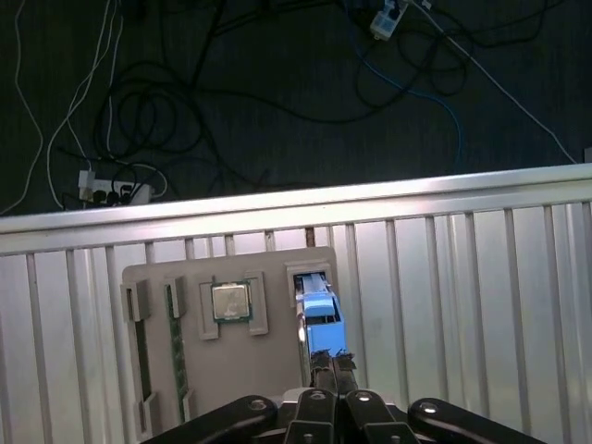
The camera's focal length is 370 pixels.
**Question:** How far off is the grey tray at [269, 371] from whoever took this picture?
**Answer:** It's roughly 13.9 in from the lens.

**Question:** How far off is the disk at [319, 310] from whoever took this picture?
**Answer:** It's roughly 7.8 in from the lens.

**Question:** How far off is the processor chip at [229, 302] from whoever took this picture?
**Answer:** It's roughly 13.4 in from the lens.

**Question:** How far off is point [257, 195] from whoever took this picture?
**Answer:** It's roughly 14.1 in from the lens.

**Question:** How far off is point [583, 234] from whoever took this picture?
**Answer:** It's roughly 14.2 in from the lens.

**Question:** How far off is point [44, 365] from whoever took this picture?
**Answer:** It's roughly 14.1 in from the lens.

